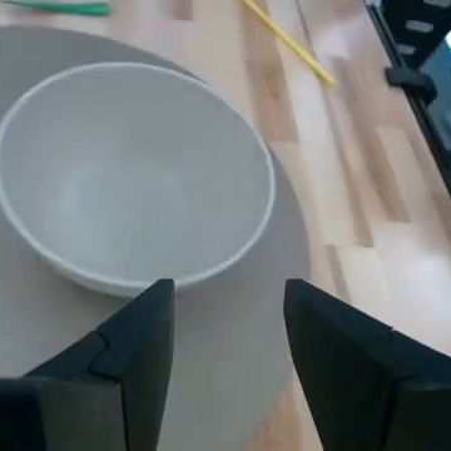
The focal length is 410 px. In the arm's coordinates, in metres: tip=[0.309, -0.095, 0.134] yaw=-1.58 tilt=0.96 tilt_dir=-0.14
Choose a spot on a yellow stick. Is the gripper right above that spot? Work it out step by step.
Yellow stick: pixel (283, 35)
Spot straight below the gripper: (167, 409)
Gap right in the picture ≈ 0.111 m
Gap up in the picture ≈ 0.376 m
Picture right, in the arm's axes = (cos(yaw), sin(yaw)) = (cos(-1.58), sin(-1.58)) = (-0.009, -1.000)
Picture up, in the arm's axes = (-sin(yaw), cos(yaw)) = (1.000, -0.009)
Move = gap right × picture right + gap up × picture up = 0.111 × (-0.009, -1.000) + 0.376 × (1.000, -0.009) = (0.375, -0.114) m
Goal = tip + move = (0.309, -0.095) + (0.375, -0.114) = (0.684, -0.209) m
Length of the move = √(0.375² + (-0.114)²) = 0.392 m
Lined up (within 0.02 m)? 0.392 ≥ 0.02, so no
